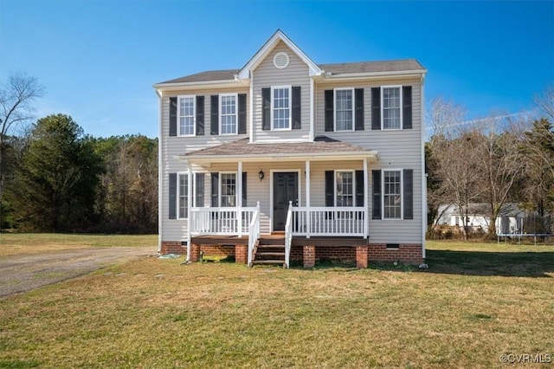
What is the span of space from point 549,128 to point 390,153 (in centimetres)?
2167

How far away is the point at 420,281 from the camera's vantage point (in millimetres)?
10406

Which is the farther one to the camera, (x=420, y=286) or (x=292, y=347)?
(x=420, y=286)

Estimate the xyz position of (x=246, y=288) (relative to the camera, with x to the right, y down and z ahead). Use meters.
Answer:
(-0.66, 2.24, 9.27)

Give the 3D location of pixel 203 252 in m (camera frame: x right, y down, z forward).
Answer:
(-2.56, 2.38, 15.16)

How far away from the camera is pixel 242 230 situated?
46.1ft

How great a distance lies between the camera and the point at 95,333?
19.6ft

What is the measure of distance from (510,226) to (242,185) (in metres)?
26.4

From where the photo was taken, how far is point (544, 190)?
3005 centimetres

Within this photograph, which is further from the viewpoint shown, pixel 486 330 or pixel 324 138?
pixel 324 138

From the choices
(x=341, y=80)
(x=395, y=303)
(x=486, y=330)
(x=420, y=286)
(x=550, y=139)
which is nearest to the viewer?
(x=486, y=330)

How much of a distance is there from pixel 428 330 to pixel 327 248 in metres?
7.96

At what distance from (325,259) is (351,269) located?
1773 mm

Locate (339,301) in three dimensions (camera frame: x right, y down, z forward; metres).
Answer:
(1.17, 2.18, 8.09)

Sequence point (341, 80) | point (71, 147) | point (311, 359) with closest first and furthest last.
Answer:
point (311, 359) → point (341, 80) → point (71, 147)

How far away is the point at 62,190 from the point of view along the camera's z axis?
34.8 meters

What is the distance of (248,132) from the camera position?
1530 centimetres

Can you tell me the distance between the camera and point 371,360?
498 cm

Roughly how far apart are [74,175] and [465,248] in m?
29.6

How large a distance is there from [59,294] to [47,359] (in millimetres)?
4120

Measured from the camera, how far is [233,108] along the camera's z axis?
15477 mm

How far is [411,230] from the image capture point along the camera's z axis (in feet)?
46.0

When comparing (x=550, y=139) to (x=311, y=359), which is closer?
(x=311, y=359)
